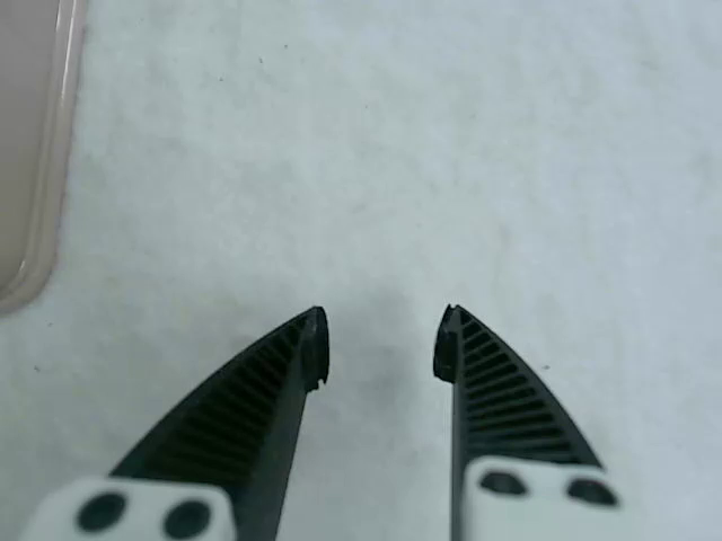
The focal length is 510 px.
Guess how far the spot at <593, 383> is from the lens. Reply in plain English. The camera is separated from the spot at <593, 383> by 22.2 centimetres.
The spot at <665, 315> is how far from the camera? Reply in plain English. The spot at <665, 315> lies at roughly 22.8 centimetres from the camera.
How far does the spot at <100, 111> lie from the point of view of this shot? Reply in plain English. The camera sees the spot at <100, 111> at a depth of 20.6 centimetres.
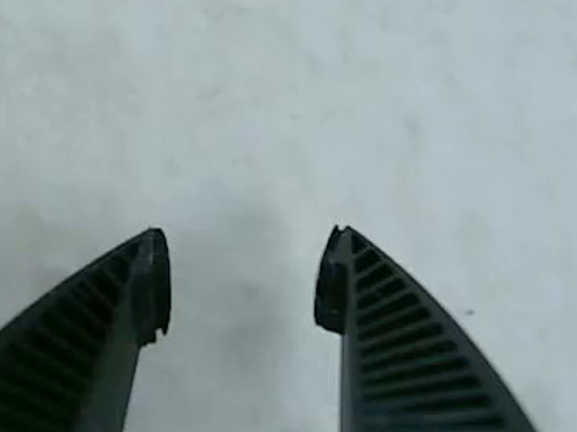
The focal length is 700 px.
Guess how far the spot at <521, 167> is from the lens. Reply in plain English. The camera is separated from the spot at <521, 167> by 23.2 centimetres.
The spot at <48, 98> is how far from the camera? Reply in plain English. The spot at <48, 98> lies at roughly 20.3 centimetres from the camera.
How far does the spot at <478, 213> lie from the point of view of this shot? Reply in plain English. The camera sees the spot at <478, 213> at a depth of 22.9 centimetres.
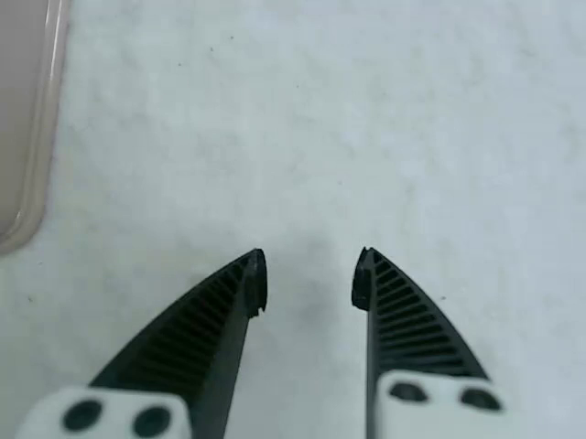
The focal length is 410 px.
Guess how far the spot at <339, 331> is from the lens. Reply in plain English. The camera is separated from the spot at <339, 331> by 21.0 centimetres.
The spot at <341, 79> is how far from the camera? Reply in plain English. The spot at <341, 79> lies at roughly 22.3 centimetres from the camera.
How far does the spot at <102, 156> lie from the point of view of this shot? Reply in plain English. The camera sees the spot at <102, 156> at a depth of 20.5 centimetres.
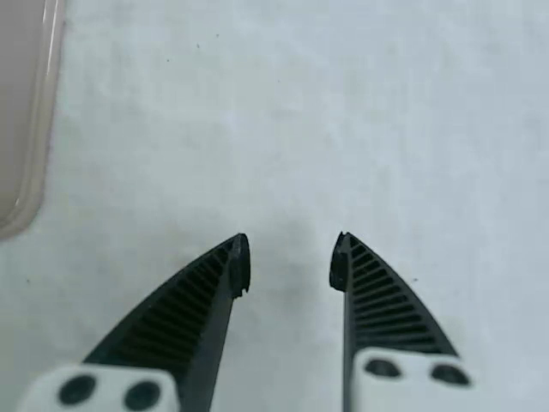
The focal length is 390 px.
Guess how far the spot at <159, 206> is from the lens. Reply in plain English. The camera is separated from the spot at <159, 206> by 20.6 centimetres.
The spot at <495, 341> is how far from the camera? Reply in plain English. The spot at <495, 341> lies at roughly 22.2 centimetres from the camera.
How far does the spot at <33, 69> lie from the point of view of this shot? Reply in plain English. The camera sees the spot at <33, 69> at a depth of 18.3 centimetres.
